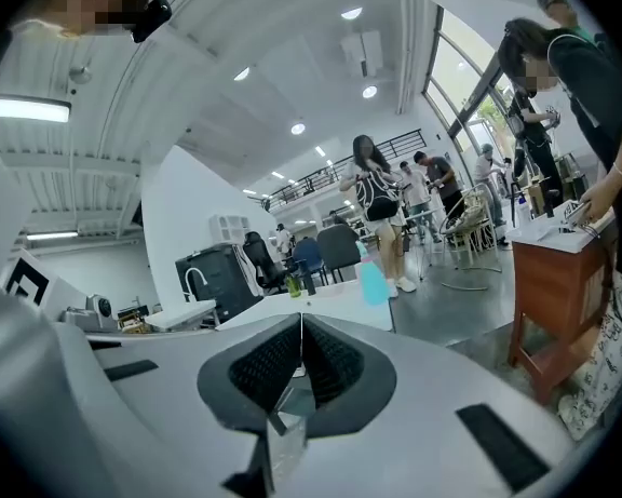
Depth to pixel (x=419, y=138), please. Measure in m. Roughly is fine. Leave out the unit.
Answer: 4.6
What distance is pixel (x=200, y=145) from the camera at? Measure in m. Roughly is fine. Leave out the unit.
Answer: 4.6
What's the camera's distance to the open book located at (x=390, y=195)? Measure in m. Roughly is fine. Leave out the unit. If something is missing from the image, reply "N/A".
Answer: N/A
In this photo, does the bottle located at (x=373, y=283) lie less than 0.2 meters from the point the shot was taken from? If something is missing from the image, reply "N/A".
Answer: No.
